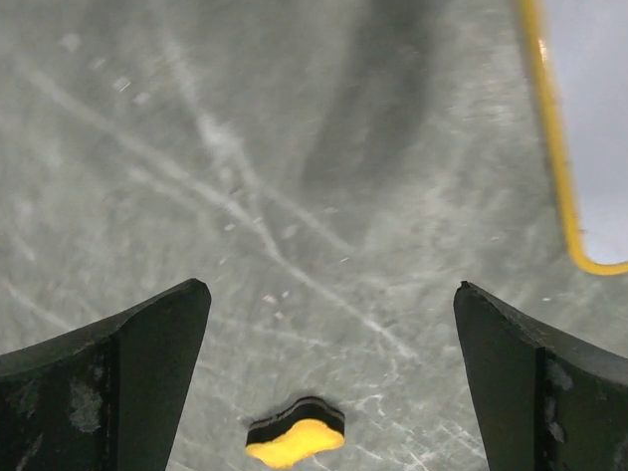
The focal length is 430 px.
How far is pixel (311, 270) from where the picture was taken? Answer: 222 millimeters or so.
From this vantage point, how far off is pixel (369, 323)? Answer: Estimated at 240 millimeters.
From the camera's point of view, is pixel (345, 186) or pixel (42, 222) farther away? Answer: Pixel (42, 222), I'd say.
Does pixel (359, 413) lie farther from the camera than pixel (1, 227)? Write 1 for yes and 0 for no. Answer: 1
How far do you reckon pixel (42, 222) is from pixel (345, 186)? Answer: It's about 155 millimeters.
From where this photo was taken, how far away is pixel (335, 242)? Answer: 210 millimeters, roughly.
